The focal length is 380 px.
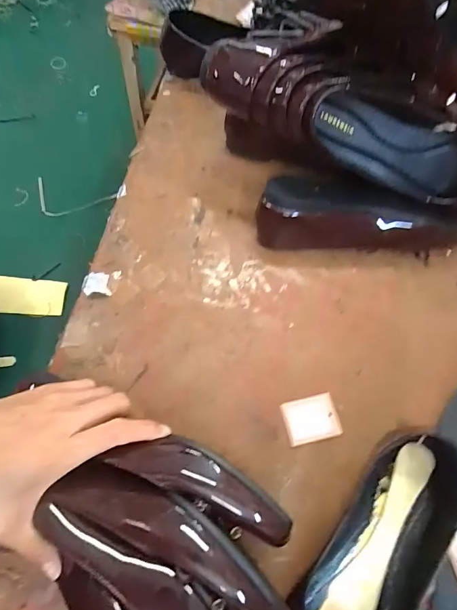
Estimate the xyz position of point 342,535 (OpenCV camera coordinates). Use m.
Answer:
(0.099, 0.199, 0.336)

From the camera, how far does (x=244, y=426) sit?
14.67 inches

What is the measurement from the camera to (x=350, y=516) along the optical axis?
0.342 meters

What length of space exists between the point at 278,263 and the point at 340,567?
11.44 inches

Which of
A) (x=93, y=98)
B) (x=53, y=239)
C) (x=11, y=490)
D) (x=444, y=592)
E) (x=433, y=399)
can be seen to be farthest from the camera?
(x=93, y=98)

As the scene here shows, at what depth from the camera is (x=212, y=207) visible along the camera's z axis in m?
0.464

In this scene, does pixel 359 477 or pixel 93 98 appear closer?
pixel 359 477

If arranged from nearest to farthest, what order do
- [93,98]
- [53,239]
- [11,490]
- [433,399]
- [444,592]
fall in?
1. [11,490]
2. [444,592]
3. [433,399]
4. [53,239]
5. [93,98]

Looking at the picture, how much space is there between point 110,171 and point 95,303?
59.80 inches

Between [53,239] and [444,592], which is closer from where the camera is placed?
[444,592]

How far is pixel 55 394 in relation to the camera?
11.25 inches

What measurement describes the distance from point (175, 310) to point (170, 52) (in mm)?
359

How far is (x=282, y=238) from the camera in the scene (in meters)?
0.421

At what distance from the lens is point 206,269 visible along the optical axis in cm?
43.0

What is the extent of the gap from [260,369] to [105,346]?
0.163 m

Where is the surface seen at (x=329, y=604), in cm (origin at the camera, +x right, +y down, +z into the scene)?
(8.0, 23.9, 31.3)

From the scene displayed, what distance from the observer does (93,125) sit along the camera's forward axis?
1.583m

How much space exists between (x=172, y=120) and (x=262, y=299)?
285 millimetres

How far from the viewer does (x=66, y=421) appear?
267 millimetres

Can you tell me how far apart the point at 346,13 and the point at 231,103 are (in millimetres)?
190

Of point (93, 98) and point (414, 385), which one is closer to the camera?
point (414, 385)

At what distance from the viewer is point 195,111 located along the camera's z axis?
1.699ft

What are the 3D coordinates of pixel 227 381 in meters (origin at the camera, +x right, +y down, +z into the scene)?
(-0.001, 0.078, 0.388)
